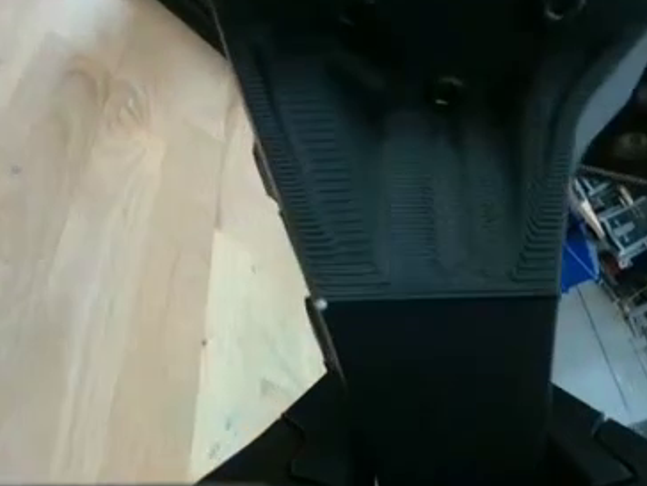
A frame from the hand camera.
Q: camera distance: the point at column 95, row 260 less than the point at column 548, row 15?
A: nope
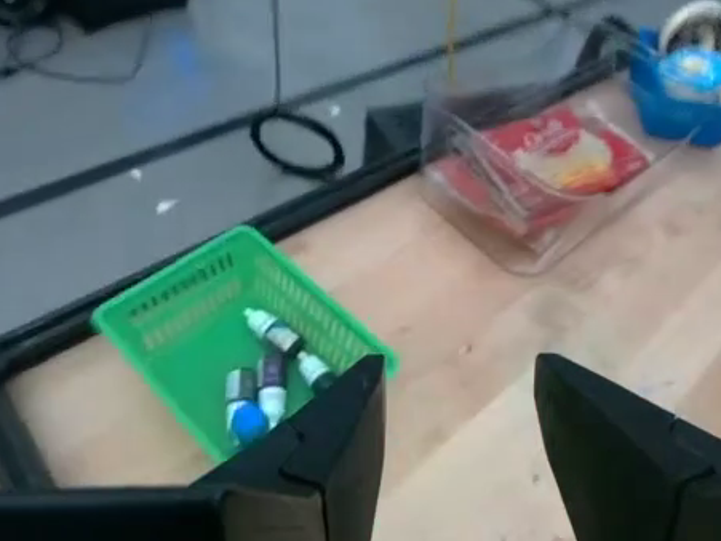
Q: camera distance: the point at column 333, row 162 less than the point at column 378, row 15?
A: yep
